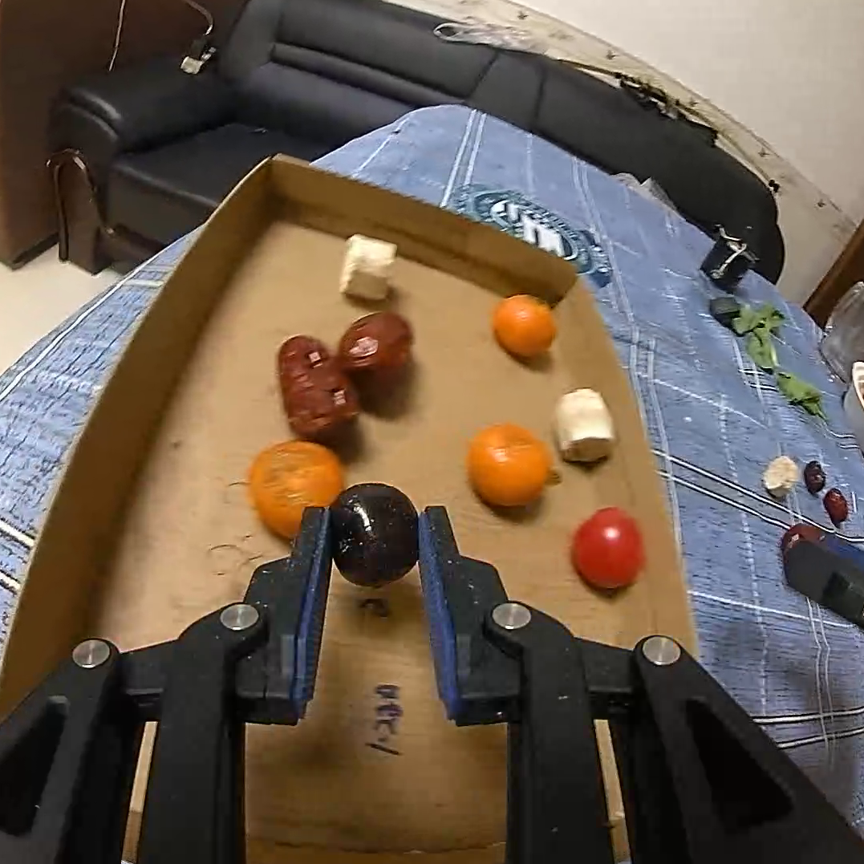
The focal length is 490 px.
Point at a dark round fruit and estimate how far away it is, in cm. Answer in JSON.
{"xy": [376, 555], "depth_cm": 11.3}
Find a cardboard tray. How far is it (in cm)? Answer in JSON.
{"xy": [411, 206], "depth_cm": 26.9}
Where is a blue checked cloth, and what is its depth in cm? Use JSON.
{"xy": [699, 350], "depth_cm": 35.7}
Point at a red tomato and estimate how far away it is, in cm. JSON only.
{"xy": [609, 547], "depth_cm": 16.7}
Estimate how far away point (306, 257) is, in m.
0.259
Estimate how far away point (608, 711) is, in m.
0.061
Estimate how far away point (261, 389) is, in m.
0.192
